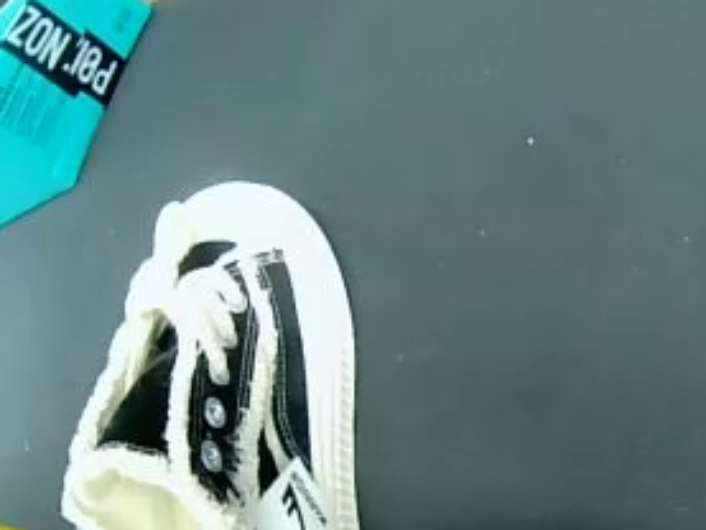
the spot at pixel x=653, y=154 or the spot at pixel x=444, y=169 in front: the spot at pixel x=653, y=154
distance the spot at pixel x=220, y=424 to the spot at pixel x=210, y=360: 2.4 centimetres
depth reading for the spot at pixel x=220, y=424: 18.9 centimetres
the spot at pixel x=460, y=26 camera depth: 30.6 centimetres
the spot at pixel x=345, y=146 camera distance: 30.5 centimetres
